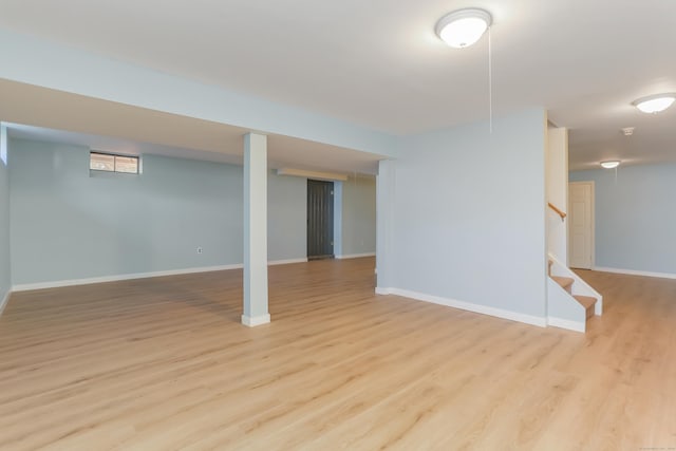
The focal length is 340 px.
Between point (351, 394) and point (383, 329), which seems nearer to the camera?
point (351, 394)

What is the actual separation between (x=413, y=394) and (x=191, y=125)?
3.07 m

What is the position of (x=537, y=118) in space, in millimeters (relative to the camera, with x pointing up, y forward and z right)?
(1181, 3789, 2205)

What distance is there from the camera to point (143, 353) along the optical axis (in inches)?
118

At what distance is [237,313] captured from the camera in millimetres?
4270

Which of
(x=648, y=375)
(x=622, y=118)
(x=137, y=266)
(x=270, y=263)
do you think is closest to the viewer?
(x=648, y=375)

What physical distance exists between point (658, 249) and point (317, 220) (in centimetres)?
785

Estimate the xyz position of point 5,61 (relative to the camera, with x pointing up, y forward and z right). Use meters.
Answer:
(1.09, 2.27, -2.20)

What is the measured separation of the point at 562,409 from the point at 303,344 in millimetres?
2035

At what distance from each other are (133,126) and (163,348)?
7.07 feet

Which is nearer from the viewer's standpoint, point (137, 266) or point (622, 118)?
point (622, 118)

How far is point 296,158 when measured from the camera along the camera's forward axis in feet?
17.9

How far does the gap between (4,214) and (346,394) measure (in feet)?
18.3

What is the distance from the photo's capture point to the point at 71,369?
2.68 metres

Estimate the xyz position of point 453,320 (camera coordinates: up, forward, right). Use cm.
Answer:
(-111, 400, 135)

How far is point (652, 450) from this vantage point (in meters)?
1.74

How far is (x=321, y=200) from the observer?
10.1m

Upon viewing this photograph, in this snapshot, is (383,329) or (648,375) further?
(383,329)

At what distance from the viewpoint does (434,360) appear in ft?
9.40

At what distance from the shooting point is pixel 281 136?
3867 mm

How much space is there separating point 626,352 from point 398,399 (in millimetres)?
2340

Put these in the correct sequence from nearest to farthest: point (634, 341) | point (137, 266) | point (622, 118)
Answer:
point (634, 341) < point (622, 118) < point (137, 266)

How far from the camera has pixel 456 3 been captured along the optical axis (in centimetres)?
195
